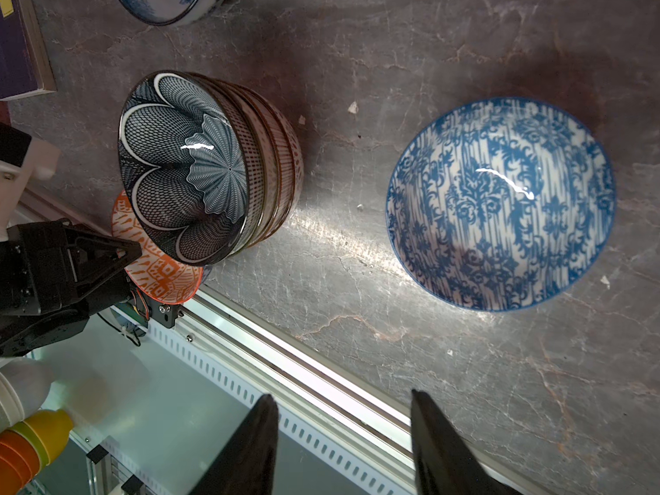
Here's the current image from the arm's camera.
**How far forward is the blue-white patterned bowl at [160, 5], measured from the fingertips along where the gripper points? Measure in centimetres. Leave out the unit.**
23.5

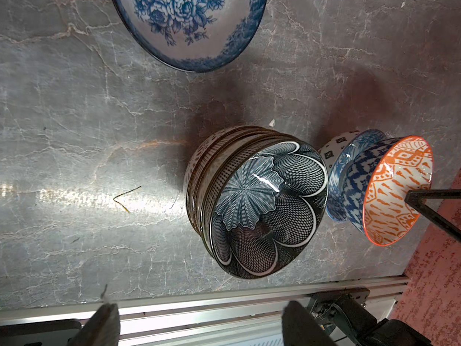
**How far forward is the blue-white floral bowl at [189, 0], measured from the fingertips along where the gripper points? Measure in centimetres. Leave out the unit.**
18.7

